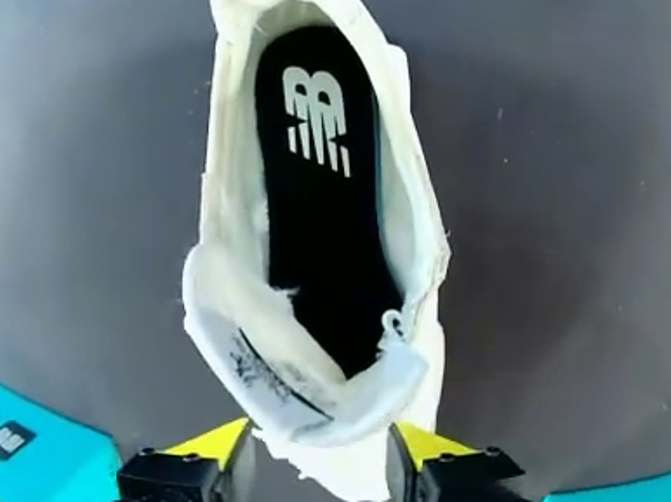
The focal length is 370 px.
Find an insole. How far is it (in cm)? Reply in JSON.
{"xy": [315, 96], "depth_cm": 16.2}
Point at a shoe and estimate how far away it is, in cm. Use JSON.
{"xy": [318, 257], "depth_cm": 18.5}
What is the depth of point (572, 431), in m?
0.222
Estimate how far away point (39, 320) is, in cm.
28.4
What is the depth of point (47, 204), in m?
0.252
